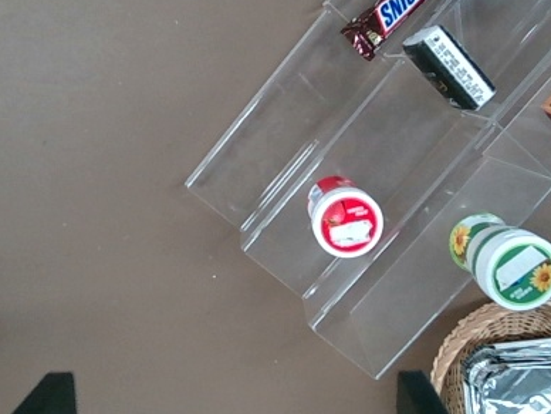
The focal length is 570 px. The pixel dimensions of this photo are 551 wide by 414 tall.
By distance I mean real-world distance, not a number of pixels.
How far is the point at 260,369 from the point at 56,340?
0.750ft

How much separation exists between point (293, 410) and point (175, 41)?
1.408 feet

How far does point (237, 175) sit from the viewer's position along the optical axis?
597mm

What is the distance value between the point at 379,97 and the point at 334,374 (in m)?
0.316

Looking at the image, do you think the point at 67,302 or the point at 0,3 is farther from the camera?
the point at 67,302

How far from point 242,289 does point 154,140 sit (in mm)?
188

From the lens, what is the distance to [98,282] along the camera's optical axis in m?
0.618

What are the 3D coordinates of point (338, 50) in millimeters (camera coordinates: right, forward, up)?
(65, 570, 160)

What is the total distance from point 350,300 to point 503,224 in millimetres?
213

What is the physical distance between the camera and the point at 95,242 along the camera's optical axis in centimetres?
60.8

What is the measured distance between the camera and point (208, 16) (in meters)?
0.560

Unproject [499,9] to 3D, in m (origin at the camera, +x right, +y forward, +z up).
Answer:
(0.225, 0.562, 0.199)

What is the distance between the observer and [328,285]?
53.7 cm

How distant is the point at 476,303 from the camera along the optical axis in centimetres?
64.5

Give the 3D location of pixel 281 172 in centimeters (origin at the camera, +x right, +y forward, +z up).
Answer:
(0.7, 59.6, 3.6)

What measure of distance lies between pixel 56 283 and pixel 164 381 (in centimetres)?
16.2

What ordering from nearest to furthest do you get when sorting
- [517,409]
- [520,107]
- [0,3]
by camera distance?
[520,107], [0,3], [517,409]

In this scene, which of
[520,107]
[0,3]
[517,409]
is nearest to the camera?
[520,107]

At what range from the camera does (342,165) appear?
592 millimetres

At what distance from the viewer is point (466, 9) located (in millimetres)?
559

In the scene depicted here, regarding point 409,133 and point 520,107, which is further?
point 409,133

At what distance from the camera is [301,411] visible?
660 millimetres

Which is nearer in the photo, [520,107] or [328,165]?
[520,107]
